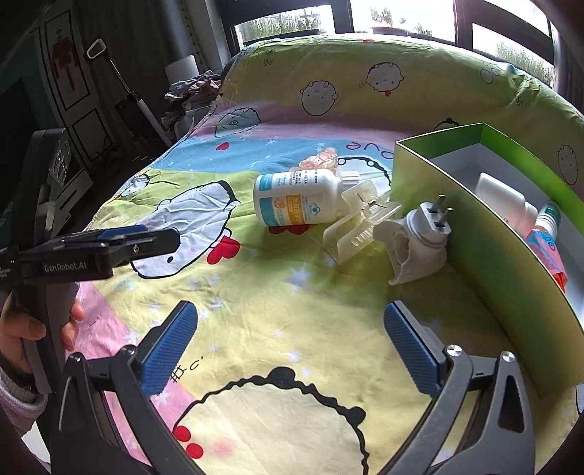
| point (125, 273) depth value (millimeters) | 220 |
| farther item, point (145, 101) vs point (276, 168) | point (145, 101) |
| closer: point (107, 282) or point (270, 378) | point (270, 378) |
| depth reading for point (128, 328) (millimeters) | 165 |
